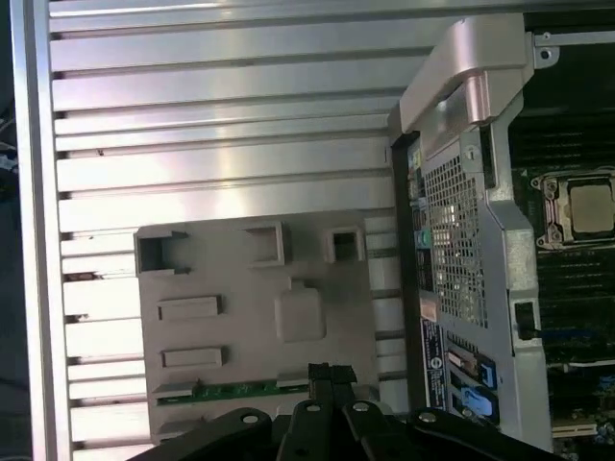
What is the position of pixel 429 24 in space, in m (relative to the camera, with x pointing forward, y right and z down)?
(0.376, 0.123, -0.211)

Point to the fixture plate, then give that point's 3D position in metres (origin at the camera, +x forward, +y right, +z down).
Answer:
(241,318), at (0.355, -0.060, 0.077)

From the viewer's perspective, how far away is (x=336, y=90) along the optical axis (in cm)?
37.3

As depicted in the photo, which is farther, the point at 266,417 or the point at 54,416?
the point at 54,416

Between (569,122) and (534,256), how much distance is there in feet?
0.771

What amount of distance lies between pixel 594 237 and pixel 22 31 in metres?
0.583

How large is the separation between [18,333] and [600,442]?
1.398m

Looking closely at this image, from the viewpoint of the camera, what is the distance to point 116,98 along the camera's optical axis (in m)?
0.369

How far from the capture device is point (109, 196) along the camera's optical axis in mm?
366

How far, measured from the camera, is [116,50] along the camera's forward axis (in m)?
0.370

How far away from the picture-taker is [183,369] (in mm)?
342

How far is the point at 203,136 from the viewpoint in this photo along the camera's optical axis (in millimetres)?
369

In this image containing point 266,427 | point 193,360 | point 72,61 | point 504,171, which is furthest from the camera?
point 72,61

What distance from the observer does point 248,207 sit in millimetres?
367

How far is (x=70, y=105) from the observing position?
368 mm

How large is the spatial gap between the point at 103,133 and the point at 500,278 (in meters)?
0.366

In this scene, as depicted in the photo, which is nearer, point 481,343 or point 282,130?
point 481,343

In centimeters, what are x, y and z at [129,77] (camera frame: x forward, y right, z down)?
(37.0, -17.3, -15.6)
